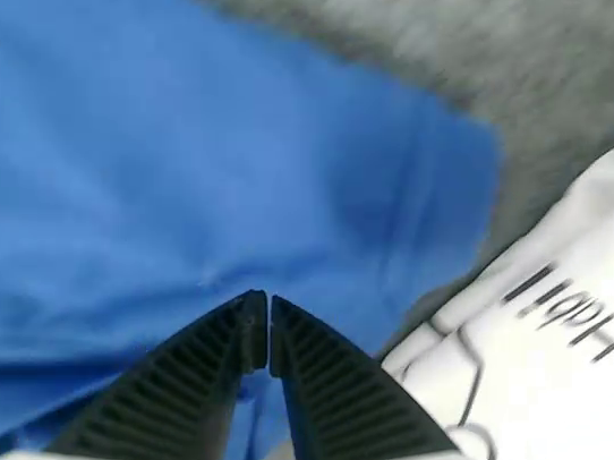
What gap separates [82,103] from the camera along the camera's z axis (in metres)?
0.151

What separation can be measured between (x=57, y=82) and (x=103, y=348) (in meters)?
0.088

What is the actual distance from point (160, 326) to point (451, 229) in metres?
0.104

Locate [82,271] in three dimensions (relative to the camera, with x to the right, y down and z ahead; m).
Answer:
(-0.075, 0.014, 0.171)

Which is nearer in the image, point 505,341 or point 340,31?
point 340,31

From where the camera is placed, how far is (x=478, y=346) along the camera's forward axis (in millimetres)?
168

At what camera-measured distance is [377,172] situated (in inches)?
6.38

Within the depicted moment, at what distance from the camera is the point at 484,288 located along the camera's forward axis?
0.164 m

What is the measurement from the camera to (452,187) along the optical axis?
6.46 inches

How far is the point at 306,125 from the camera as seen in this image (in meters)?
0.156

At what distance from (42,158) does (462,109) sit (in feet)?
0.424

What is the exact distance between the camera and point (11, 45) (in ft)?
0.472

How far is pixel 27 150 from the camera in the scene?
0.155 m

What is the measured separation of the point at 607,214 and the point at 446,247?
1.89 inches

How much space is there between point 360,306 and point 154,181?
80 millimetres

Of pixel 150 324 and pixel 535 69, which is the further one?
pixel 150 324

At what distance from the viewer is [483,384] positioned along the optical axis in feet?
0.589

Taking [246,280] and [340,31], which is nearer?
[340,31]

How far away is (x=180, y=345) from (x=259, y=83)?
0.081 m

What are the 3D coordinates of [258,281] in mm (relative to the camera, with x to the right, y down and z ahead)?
(-16, 18, 174)

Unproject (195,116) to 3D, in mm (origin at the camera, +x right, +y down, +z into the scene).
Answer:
(-34, -34, 154)
